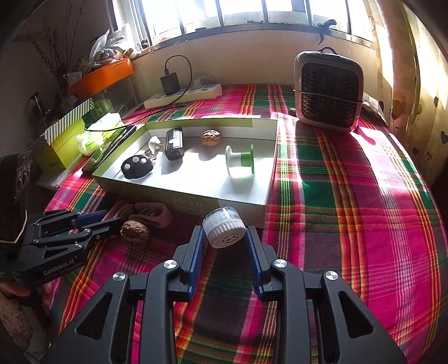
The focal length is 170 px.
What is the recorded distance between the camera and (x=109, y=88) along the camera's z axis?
16.93 inches

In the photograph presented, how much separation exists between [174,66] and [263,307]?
681 mm

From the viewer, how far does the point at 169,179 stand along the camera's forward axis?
0.712ft

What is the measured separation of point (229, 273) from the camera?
0.13 m

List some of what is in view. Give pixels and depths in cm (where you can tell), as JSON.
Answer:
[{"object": "small heater", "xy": [329, 92], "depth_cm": 19.6}, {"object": "yellow-green carton", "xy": [64, 140]}, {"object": "small white jar", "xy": [222, 222], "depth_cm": 11.1}]

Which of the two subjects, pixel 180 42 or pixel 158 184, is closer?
pixel 158 184

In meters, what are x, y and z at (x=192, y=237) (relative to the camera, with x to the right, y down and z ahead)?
(-0.019, 0.031, 0.103)

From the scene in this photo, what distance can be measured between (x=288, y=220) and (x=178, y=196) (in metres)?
0.10

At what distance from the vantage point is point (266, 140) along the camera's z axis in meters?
0.24

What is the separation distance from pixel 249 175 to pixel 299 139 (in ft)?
0.37

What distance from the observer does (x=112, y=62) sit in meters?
0.37

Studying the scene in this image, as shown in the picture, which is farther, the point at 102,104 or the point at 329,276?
the point at 102,104

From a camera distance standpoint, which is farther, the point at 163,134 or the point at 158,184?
the point at 163,134

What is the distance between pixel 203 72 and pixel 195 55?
70mm

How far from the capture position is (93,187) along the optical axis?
24.7 centimetres

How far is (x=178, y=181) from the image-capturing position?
0.699ft

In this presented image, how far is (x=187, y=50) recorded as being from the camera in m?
0.44

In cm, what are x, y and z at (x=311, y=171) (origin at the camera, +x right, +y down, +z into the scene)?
(10.7, -2.0, 19.0)
